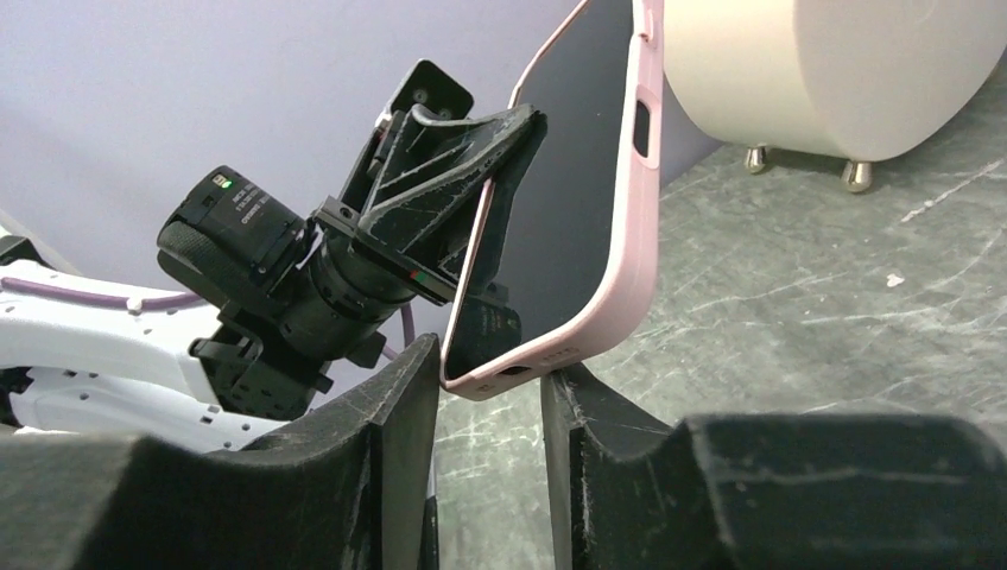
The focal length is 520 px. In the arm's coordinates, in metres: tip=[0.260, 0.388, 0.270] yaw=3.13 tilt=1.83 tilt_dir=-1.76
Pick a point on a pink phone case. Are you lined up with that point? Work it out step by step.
Pink phone case: pixel (613, 314)
Where the gripper would land if it went straight down: (493, 347)
Offset right in the image ≈ 0.041 m
Offset up in the image ≈ -0.038 m, after correcting for the viewing angle (in raw pixels, the point is above the landing spot)
Image right, in the arm's axes = (cos(yaw), sin(yaw)) = (cos(3.13), sin(3.13)) = (-1.000, 0.012)
Image up, in the arm's axes = (-sin(yaw), cos(yaw)) = (-0.012, -1.000)
Move = offset right × image right + offset up × image up = 0.041 × (-1.000, 0.012) + (-0.038) × (-0.012, -1.000) = (-0.041, 0.038) m
Goal = tip + move = (0.260, 0.388) + (-0.041, 0.038) = (0.219, 0.426) m
Length of the move = √((-0.041)² + 0.038²) = 0.056 m
Lined up (within 0.02 m)? 0.056 ≥ 0.02, so no
